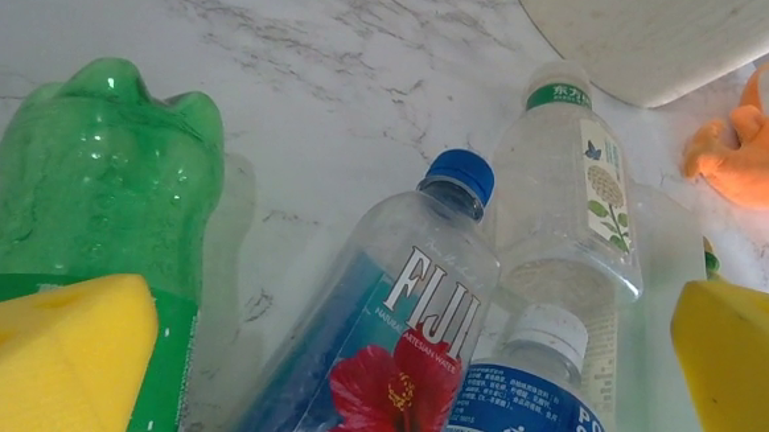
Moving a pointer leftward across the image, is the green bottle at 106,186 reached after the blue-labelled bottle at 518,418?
yes
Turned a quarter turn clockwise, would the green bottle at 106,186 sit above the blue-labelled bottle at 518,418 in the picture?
yes
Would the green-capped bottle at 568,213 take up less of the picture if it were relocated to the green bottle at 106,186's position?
no
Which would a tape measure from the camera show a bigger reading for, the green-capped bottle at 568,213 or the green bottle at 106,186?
the green-capped bottle
